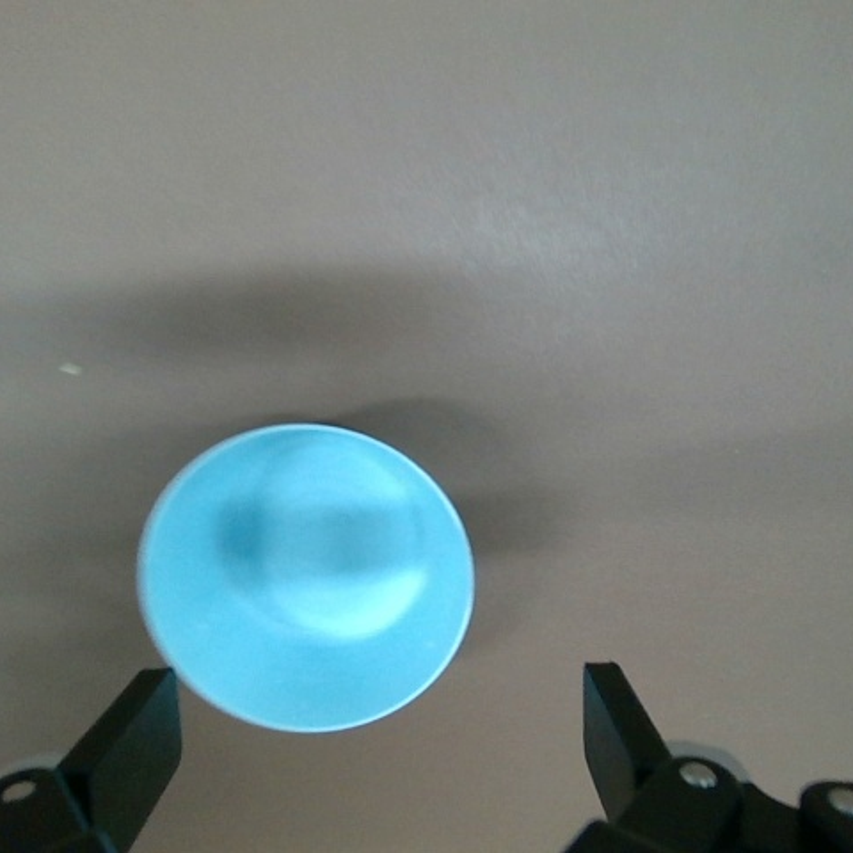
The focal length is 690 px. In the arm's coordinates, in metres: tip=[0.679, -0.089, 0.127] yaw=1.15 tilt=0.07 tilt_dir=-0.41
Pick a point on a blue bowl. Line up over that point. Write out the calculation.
Blue bowl: at (306, 567)
Where the gripper would land: (398, 509)
Error right in the image ≈ -0.041 m
Error up in the image ≈ -0.026 m
Image right, in the arm's axes = (cos(yaw), sin(yaw)) = (cos(1.15), sin(1.15)) = (0.408, 0.913)
Image up, in the arm's axes = (-sin(yaw), cos(yaw)) = (-0.913, 0.408)
Move = error right × image right + error up × image up = -0.041 × (0.408, 0.913) + (-0.026) × (-0.913, 0.408) = (0.007, -0.048) m
Target = tip + move = (0.679, -0.089) + (0.007, -0.048) = (0.686, -0.137) m
Length of the move = √(0.007² + (-0.048)²) = 0.049 m
Already lined up (within 0.02 m)? 0.049 ≥ 0.02, so no
